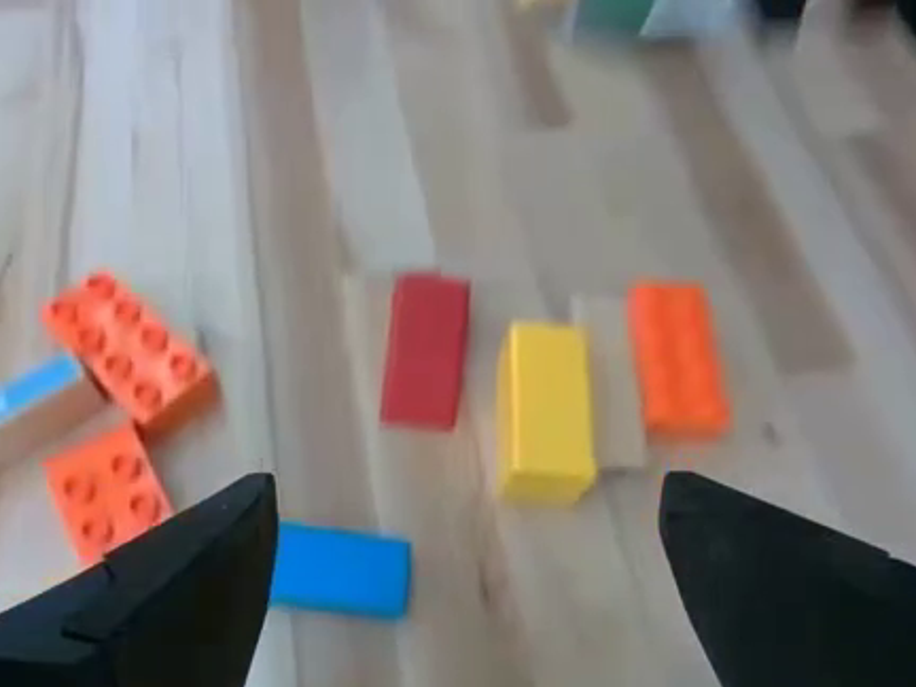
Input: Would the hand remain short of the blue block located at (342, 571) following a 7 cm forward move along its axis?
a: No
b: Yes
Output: b
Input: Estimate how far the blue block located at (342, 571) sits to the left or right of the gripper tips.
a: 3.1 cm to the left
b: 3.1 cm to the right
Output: a
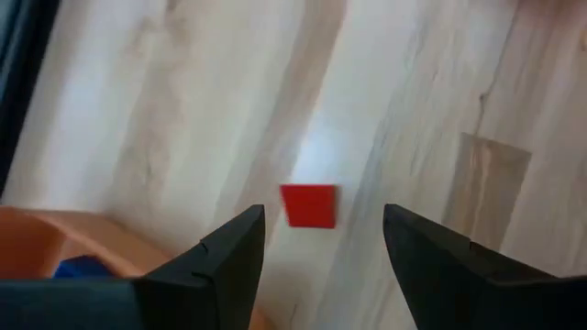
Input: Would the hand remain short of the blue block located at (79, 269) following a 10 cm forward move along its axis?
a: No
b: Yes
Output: a
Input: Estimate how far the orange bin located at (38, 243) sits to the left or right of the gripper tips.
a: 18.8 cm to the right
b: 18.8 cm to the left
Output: b
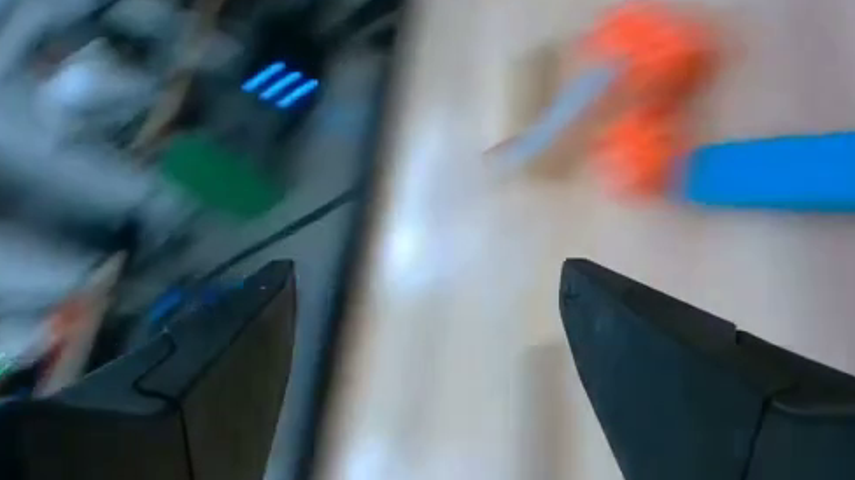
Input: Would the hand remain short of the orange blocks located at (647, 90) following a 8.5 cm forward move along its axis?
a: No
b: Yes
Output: b
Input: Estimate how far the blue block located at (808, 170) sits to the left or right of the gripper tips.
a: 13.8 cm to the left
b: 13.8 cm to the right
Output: b
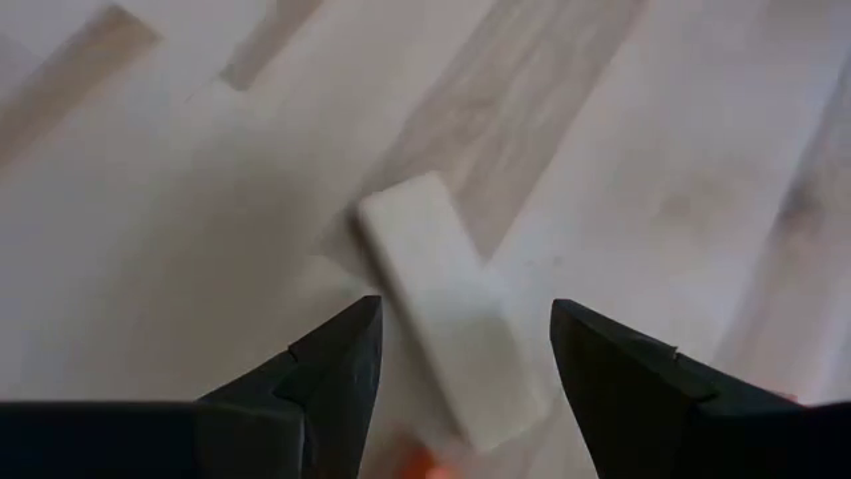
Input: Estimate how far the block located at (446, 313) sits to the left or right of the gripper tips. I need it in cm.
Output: 0.6 cm to the left
